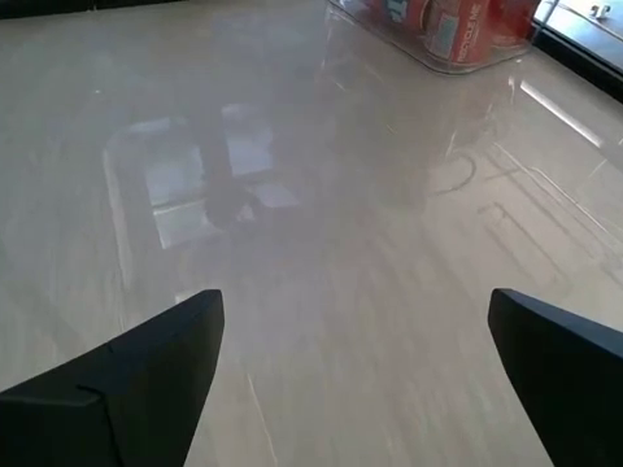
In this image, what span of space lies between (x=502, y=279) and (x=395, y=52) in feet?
0.980

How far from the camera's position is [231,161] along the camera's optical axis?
0.327 m

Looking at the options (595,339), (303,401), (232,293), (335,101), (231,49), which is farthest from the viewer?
(231,49)

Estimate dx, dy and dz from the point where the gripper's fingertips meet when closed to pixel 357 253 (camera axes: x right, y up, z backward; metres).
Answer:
(0.017, 0.006, -0.163)

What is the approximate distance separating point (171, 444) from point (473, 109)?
1.274 ft

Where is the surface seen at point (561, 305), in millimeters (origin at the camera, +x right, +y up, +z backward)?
(152, -44, -251)

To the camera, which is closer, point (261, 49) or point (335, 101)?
point (335, 101)

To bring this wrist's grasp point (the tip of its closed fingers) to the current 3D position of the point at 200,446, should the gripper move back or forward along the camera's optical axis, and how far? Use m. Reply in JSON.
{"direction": "forward", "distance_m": 0.086}

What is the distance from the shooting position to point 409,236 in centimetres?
28.3

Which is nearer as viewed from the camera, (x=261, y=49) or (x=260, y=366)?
(x=260, y=366)

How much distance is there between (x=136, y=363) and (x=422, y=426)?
17.4 cm

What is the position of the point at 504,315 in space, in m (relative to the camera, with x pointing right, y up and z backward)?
(0.045, -0.019, -0.098)

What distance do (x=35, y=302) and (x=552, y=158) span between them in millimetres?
385

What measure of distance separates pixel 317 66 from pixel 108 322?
12.39 inches

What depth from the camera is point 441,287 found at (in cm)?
25.7

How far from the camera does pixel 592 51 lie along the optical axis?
453 millimetres

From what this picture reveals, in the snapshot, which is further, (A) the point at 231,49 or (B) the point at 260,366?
(A) the point at 231,49

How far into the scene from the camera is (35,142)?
0.332m

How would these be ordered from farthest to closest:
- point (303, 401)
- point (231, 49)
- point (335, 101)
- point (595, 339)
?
point (231, 49), point (335, 101), point (303, 401), point (595, 339)

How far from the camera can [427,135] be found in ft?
1.175

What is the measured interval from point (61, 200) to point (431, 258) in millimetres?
254

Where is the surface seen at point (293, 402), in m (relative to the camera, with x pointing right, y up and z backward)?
(-0.009, -0.084, -0.209)

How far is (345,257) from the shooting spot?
0.269 metres

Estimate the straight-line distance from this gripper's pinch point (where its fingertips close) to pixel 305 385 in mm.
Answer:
122

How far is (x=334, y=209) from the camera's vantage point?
0.975 feet

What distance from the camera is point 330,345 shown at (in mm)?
229

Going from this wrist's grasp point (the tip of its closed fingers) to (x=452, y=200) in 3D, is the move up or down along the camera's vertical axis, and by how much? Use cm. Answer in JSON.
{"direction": "up", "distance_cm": 4.3}
